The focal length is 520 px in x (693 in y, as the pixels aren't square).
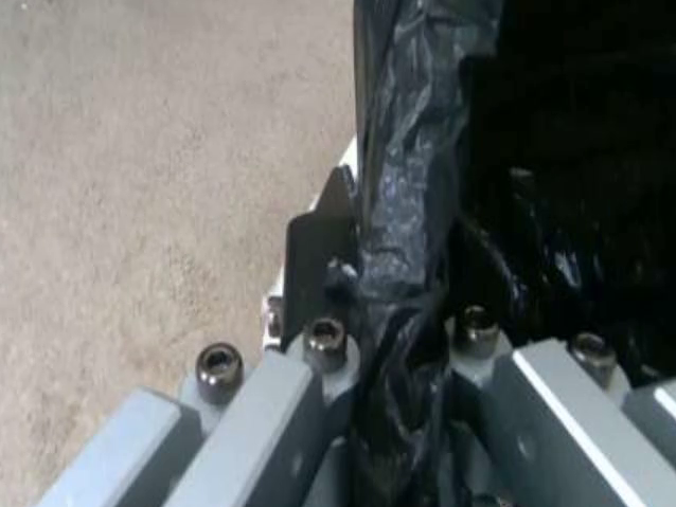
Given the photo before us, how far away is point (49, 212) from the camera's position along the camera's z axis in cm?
45.3

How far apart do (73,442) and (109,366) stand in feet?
0.16

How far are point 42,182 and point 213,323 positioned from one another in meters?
0.21

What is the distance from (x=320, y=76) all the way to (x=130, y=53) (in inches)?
7.82

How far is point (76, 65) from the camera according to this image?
1.660 ft

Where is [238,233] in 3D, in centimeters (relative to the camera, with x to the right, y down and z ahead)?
(-8.5, -1.3, 44.1)

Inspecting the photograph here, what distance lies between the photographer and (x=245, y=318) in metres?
0.42

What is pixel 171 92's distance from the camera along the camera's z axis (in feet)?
1.61

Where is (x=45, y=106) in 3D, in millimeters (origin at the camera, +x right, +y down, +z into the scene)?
(-294, -111, 491)

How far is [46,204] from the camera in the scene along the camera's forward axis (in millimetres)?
455

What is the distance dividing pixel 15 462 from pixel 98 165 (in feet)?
0.66

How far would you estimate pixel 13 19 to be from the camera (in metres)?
0.53

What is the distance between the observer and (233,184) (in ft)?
1.50

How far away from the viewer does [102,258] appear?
438 mm

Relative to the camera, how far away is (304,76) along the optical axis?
0.49 m

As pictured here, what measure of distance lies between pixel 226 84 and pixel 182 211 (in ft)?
0.36

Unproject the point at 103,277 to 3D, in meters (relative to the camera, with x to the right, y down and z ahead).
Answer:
(-0.202, 0.016, 0.432)

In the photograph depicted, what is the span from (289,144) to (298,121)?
0.02 meters

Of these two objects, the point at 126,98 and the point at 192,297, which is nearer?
the point at 192,297

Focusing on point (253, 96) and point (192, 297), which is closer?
point (192, 297)

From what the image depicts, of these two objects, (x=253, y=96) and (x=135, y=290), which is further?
(x=253, y=96)
